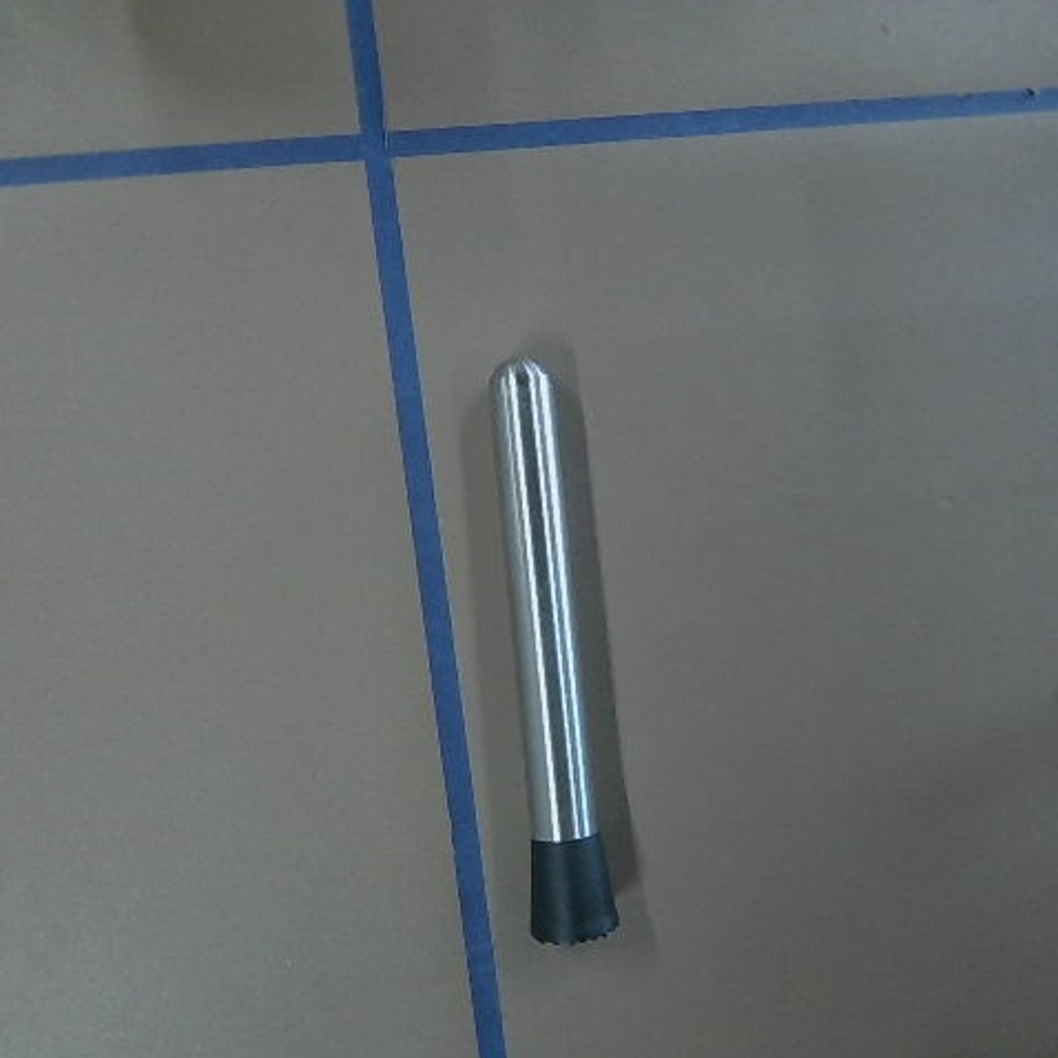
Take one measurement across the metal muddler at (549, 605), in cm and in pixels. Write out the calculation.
Real size: about 20.8 cm
Edges: (531, 362), (575, 941)
Size in pixels = sqrt((575 - 531)^2 + (941 - 362)^2) = 581 px
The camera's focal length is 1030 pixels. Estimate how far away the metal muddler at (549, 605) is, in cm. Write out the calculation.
Depth = focal length * real size / size in pixels = 1030 * 20.8 / 581 = 36.9 cm
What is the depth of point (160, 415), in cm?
37.0
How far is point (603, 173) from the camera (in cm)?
39.5
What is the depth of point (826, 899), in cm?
40.1
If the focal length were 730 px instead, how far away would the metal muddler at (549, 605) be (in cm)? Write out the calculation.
Depth = focal length * real size / size in pixels = 730 * 20.8 / 581 = 26.1 cm
